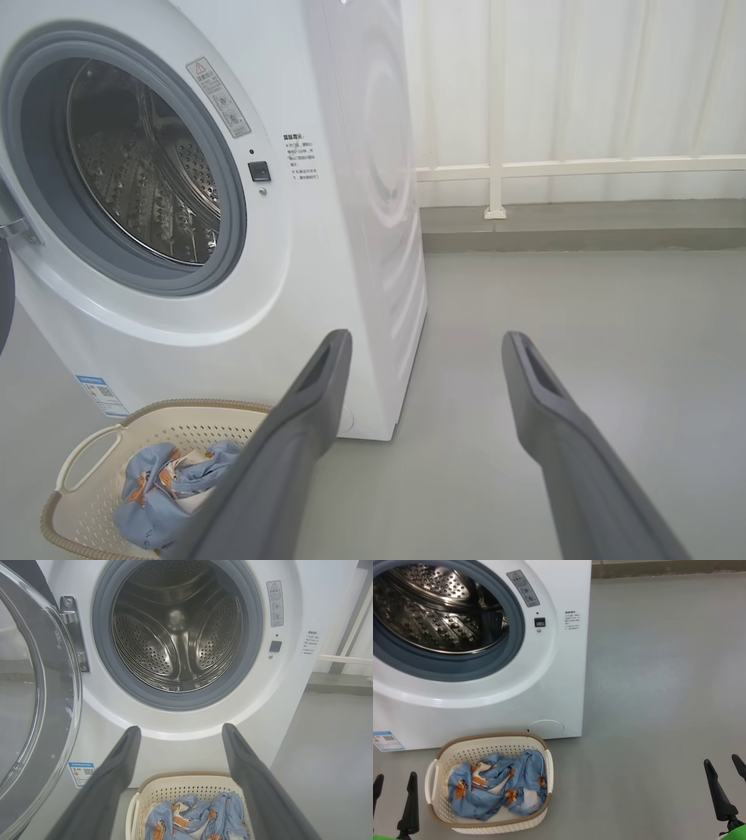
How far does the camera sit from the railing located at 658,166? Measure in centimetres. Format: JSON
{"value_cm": 108.6}
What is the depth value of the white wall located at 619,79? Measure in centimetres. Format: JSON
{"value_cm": 105.9}
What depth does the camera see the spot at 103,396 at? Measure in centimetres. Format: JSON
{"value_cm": 74.1}
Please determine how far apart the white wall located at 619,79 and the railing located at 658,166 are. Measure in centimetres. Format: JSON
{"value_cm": 28.1}
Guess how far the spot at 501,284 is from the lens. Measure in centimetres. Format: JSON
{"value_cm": 103.3}
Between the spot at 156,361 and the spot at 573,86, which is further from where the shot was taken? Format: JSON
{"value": "spot at 573,86"}
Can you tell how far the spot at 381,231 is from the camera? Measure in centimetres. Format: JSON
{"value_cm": 56.6}
